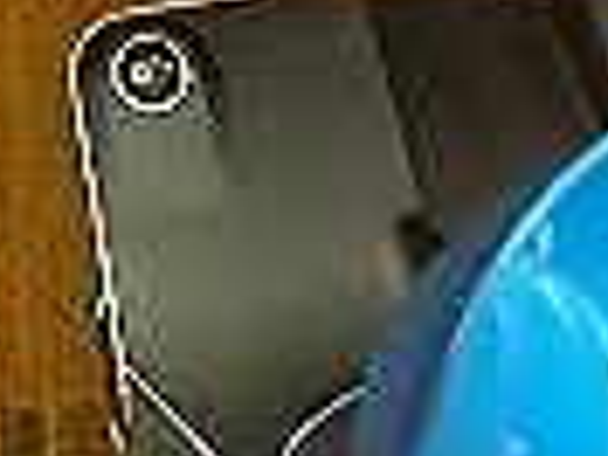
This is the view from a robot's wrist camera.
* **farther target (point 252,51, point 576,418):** point 252,51
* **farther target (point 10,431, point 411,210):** point 10,431
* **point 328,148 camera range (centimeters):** 46
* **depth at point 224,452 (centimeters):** 41
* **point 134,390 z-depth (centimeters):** 40
